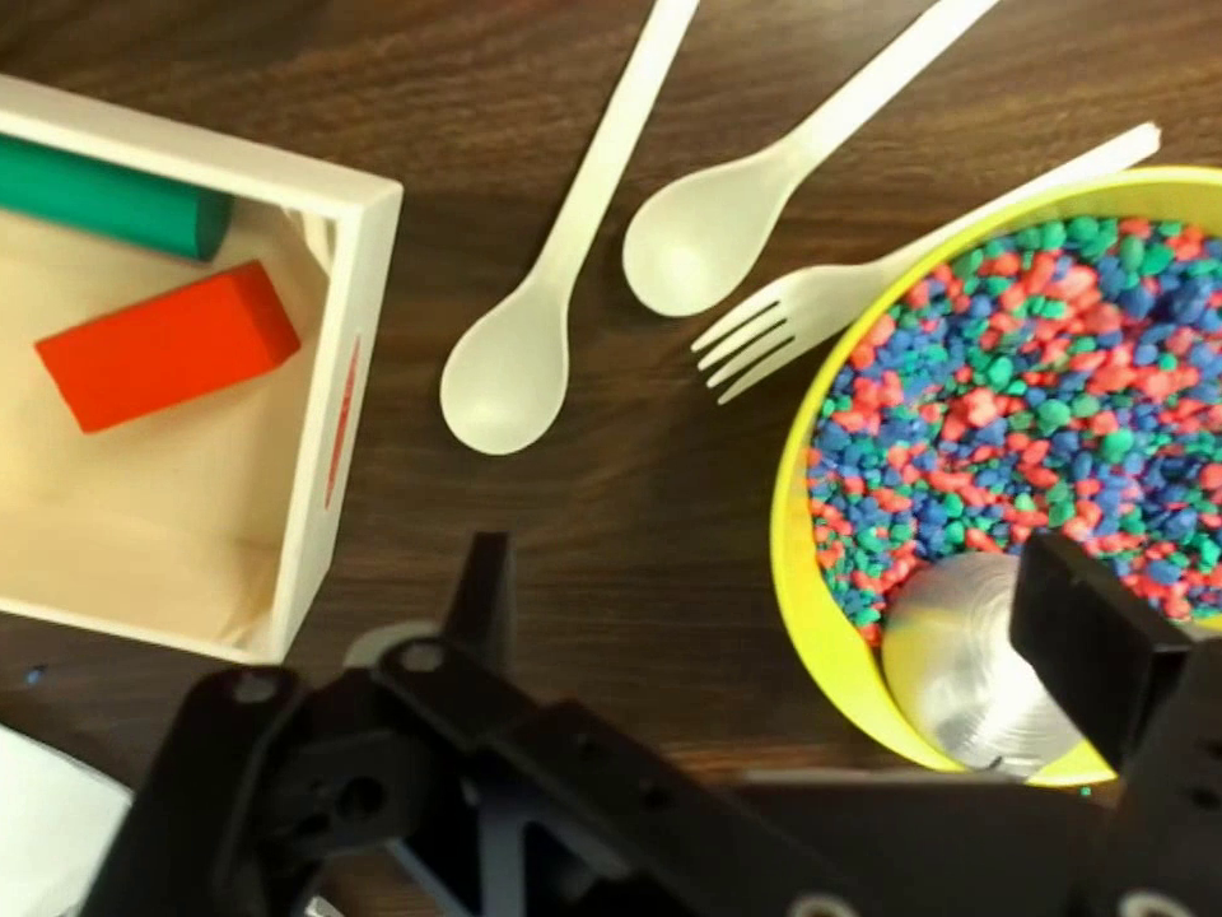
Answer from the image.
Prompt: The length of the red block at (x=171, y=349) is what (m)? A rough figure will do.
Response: Maybe 0.07 m.

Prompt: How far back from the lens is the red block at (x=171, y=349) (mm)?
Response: It's 262 mm away.

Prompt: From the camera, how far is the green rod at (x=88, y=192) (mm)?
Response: It's roughly 247 mm from the lens.

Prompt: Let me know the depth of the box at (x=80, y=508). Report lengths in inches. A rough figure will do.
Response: It's 12 in away.

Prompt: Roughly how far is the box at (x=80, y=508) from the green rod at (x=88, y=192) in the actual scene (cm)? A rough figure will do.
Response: Just about 11 cm.

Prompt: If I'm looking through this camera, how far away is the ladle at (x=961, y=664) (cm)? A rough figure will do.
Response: That's 27 cm.

